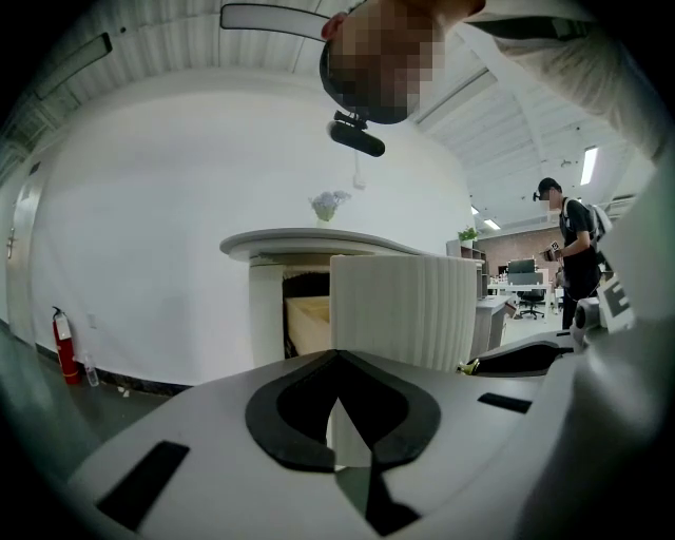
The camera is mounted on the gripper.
- Let me know the depth of the spot at (459,177). (in cm) Just the number.
= 180.9
- What distance is there between the round white cabinet seen at (264,315) and the spot at (456,209) in cm? Just the number. If something is missing from the image, reply "can't see it".
= 221.1
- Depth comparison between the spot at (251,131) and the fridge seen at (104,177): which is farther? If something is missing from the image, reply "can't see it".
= can't see it
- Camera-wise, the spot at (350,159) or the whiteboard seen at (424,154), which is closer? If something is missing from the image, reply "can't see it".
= can't see it
